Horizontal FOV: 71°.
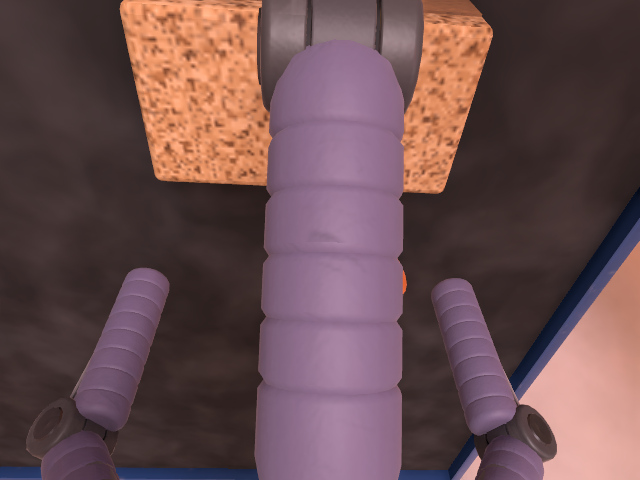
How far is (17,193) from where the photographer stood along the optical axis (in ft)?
0.67

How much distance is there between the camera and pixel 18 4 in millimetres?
152

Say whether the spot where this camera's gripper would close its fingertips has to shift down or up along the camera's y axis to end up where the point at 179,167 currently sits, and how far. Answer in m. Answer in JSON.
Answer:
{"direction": "up", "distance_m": 0.019}

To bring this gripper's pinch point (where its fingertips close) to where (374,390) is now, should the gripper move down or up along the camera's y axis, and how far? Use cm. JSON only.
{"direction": "down", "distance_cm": 2.0}

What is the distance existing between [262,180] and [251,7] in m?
0.06

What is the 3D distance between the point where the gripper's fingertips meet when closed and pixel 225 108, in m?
0.05

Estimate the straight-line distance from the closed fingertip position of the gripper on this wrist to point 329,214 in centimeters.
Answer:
9.2

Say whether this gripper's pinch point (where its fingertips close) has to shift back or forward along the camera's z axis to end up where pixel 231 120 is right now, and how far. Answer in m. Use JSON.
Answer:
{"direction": "forward", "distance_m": 0.020}

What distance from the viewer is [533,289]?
10.10 inches

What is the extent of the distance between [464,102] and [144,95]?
0.340 feet

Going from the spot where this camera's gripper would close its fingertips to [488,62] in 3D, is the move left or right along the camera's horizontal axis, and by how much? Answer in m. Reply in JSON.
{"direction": "right", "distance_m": 0.067}

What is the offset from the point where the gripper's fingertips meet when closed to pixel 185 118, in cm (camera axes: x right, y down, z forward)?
(-4.1, -3.3, 1.9)

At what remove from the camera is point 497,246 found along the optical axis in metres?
0.23

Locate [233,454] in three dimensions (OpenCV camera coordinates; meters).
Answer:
(-0.078, 0.193, 0.404)

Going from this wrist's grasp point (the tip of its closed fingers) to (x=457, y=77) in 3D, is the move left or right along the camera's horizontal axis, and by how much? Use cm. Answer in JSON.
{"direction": "right", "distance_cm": 4.7}

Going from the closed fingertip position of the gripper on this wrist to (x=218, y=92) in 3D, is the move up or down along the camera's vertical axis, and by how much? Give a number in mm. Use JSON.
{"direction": "up", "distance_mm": 40}

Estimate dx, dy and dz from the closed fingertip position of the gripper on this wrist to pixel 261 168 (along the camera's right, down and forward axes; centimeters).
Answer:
(-1.8, -1.9, 3.3)

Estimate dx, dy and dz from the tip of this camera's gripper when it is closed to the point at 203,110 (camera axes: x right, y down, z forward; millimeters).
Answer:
(-35, -36, 17)

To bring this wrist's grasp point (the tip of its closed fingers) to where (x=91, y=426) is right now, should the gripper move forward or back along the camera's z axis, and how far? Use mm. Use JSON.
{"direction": "back", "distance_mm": 21}
